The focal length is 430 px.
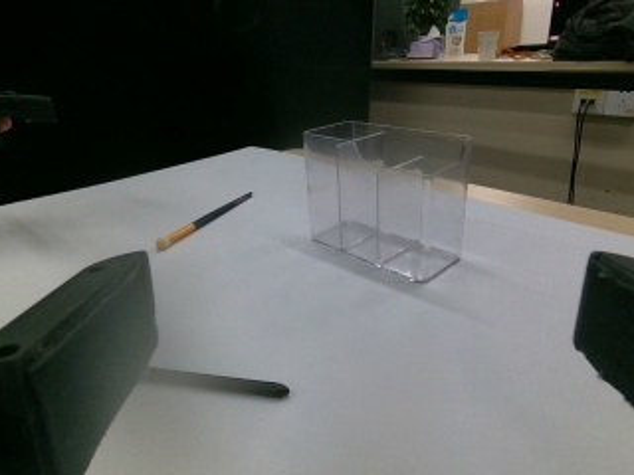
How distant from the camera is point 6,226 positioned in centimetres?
47.8

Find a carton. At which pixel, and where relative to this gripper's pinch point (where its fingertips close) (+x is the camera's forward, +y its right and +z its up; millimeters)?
(458, 30), offset (1653, 577, 866)

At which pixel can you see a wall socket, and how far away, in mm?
(611, 99), 1253 mm

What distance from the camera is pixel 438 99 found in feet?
5.388

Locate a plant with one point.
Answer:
(428, 16)

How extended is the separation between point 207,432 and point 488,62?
60.04 inches

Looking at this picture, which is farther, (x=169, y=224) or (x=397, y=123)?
(x=397, y=123)

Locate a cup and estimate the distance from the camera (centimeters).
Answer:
(488, 42), 158.8 centimeters

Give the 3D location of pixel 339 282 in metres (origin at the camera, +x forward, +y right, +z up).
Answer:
(0.332, 0.018, -0.034)

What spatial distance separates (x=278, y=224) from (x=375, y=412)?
0.257 meters

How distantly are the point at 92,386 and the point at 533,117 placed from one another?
161.9cm

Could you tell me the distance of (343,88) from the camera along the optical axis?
53.40 inches

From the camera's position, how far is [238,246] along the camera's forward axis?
0.401m

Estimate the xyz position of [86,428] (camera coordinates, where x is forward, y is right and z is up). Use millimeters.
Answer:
(64, -34, -28)

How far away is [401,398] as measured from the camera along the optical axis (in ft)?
0.730

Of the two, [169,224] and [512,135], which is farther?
[512,135]

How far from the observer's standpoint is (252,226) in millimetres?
442

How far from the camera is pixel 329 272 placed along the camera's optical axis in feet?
1.142

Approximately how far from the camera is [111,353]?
7.0 cm

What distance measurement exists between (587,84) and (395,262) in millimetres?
1297

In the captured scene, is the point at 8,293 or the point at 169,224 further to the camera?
the point at 169,224
